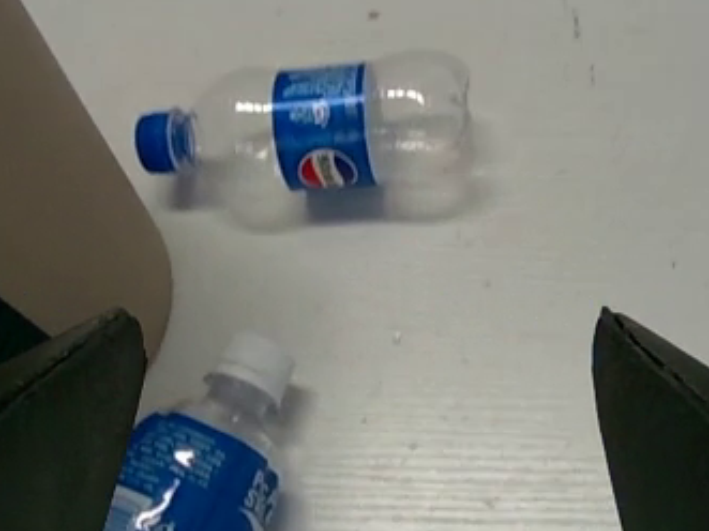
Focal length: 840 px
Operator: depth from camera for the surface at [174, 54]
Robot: 0.478 meters
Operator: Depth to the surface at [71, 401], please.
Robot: 0.122 meters
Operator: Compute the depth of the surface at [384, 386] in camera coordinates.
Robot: 0.361 meters
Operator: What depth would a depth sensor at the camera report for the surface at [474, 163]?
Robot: 0.407 meters
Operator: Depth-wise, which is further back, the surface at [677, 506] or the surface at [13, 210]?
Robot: the surface at [13, 210]
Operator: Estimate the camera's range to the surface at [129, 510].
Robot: 0.290 meters
